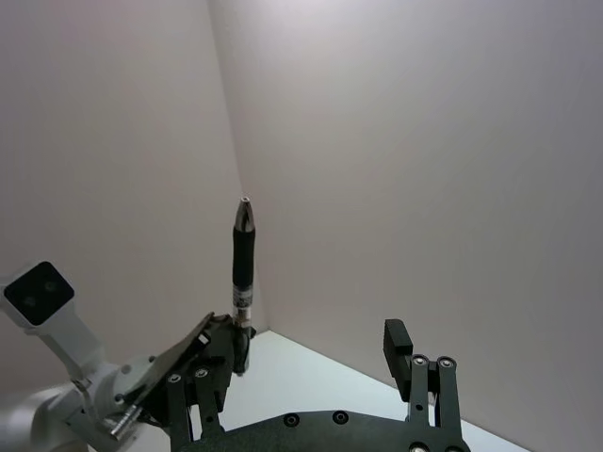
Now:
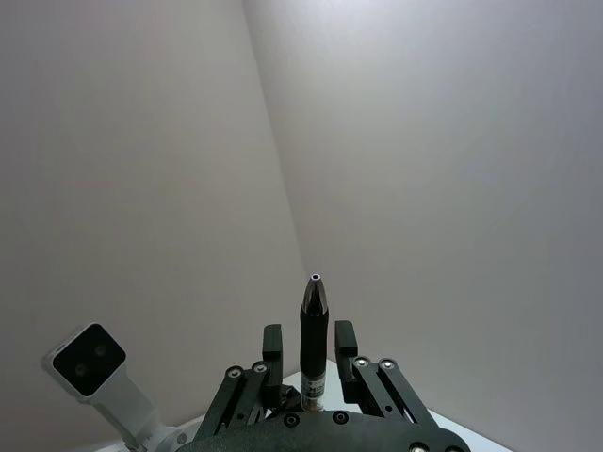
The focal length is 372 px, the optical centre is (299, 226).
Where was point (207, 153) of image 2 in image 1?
[160, 120]
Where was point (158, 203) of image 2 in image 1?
[106, 167]
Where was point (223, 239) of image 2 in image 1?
[172, 208]
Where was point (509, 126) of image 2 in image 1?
[436, 116]
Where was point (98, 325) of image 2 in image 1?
[48, 263]
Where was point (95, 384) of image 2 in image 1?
[44, 316]
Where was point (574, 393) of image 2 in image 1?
[472, 347]
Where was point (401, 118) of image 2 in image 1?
[347, 101]
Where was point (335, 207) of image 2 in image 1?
[283, 183]
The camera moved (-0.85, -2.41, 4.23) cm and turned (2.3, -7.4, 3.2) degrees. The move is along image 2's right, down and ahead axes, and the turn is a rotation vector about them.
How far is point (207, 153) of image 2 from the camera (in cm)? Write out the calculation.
In image 1: (160, 120)
Lens distortion: small
Corrected for the turn = (160, 120) rotated by (-2.3, 7.4, -3.2) degrees = (209, 146)
Shift in y = 146 - 153 = -7 px, too small to triangulate
Depth ≈ 81.4 cm
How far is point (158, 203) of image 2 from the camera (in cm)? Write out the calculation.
In image 1: (106, 167)
Lens distortion: small
Corrected for the turn = (106, 167) rotated by (-2.3, 7.4, -3.2) degrees = (162, 194)
Shift in y = 194 - 203 = -9 px, too small to triangulate
Depth ≈ 76.5 cm
